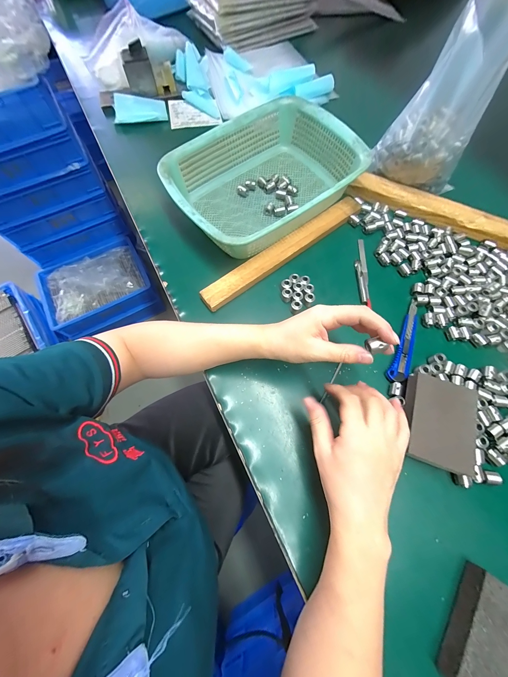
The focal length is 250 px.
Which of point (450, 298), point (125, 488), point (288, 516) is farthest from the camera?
point (450, 298)

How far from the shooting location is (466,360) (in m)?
0.372

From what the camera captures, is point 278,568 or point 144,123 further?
point 278,568

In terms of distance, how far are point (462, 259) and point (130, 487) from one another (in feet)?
1.807

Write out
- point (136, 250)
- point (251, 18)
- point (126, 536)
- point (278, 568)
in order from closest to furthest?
point (126, 536) → point (251, 18) → point (278, 568) → point (136, 250)

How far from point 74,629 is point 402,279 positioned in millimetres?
511

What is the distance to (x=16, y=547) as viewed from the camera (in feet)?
0.461

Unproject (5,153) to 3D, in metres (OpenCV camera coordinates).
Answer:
(-0.708, -0.529, 0.727)

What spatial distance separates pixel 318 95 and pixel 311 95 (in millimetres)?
18

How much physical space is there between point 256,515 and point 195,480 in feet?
2.154

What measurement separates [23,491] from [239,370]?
23.6 cm

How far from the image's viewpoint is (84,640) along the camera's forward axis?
0.152 metres

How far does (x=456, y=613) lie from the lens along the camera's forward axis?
25.7 cm

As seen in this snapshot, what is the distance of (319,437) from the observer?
0.264 metres

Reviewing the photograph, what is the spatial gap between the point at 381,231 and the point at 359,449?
0.374 metres

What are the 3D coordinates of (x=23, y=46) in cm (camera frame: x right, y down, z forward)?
(-56.8, -71.9, 62.8)

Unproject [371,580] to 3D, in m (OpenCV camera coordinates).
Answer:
(0.102, 0.210, 0.222)

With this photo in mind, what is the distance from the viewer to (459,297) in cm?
38.7

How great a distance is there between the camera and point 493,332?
366 millimetres

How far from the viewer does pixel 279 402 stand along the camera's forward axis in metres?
0.342

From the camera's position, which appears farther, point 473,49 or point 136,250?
point 136,250

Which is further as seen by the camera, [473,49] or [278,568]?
[278,568]

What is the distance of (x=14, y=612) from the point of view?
0.140 meters
